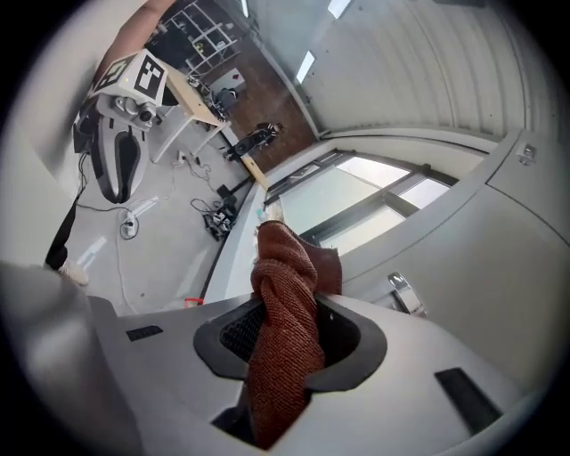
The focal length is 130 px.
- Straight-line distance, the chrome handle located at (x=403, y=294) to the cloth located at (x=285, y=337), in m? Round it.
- 0.09 meters
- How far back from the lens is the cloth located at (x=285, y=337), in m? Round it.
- 0.07 meters
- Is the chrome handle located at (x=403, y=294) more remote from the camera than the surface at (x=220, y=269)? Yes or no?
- No
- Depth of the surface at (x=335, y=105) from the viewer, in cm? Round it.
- 248 centimeters
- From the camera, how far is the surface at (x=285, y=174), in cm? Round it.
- 350 centimeters
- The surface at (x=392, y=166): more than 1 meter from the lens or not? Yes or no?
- Yes
